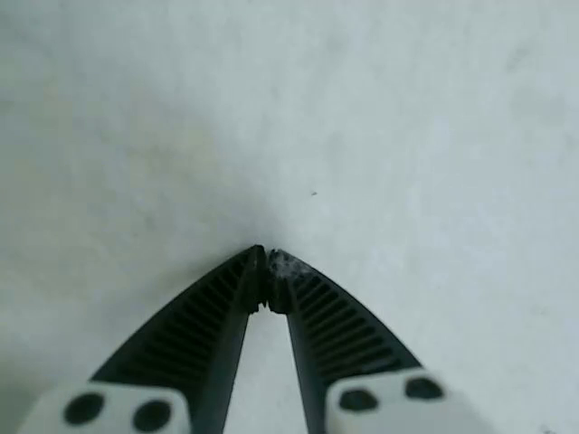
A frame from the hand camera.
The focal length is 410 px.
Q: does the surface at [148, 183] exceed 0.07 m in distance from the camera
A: yes
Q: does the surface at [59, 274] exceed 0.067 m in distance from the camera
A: yes
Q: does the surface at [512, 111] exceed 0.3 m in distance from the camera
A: no
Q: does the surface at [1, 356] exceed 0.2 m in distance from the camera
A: no
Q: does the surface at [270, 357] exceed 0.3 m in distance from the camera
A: no
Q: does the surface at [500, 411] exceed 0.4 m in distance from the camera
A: no
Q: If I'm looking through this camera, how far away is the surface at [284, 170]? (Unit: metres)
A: The camera is 0.135 m from the surface at [284, 170].
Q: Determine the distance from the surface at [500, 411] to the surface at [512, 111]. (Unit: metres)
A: Straight line: 0.139 m.
